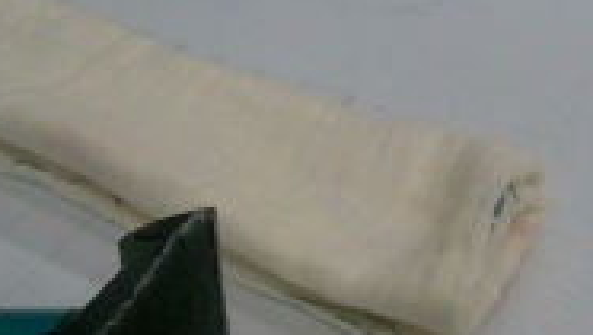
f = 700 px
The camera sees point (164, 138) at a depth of 21 centimeters.
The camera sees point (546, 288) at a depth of 18 centimeters.
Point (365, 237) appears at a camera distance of 18 centimeters.
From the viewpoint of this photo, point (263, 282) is 19 centimeters away.
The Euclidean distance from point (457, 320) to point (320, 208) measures 5 centimeters.
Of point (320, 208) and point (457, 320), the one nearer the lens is point (457, 320).
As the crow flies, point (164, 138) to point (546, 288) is 12 centimeters.
